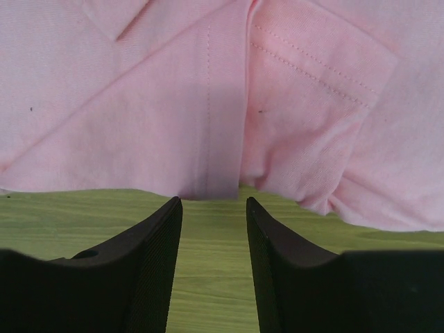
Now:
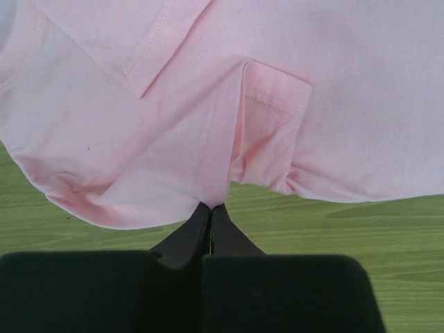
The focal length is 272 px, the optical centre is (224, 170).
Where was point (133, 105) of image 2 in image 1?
[103, 50]
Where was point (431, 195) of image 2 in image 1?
out of view
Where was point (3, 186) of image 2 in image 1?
out of view
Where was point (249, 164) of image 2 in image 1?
[276, 167]
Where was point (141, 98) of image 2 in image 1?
[117, 40]
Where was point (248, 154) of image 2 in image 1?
[278, 152]
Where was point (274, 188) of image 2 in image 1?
[307, 206]
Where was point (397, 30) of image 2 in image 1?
out of view
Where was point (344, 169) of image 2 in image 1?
[402, 184]
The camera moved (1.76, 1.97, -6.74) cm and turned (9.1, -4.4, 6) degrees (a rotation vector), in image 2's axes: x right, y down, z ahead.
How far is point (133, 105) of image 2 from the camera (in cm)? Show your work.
Same point in image 1: (103, 50)
Lens distortion: small
With the camera's turn undone = (103, 50) rotated by (-9.1, 4.4, -6) degrees = (124, 112)
Shift in x = 124 - 133 = -9 px, too small to triangulate
Depth by eye ≈ 20.6 cm
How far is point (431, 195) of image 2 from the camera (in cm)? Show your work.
Same point in image 1: out of view, so can't triangulate
Depth by eye ≈ 19.9 cm
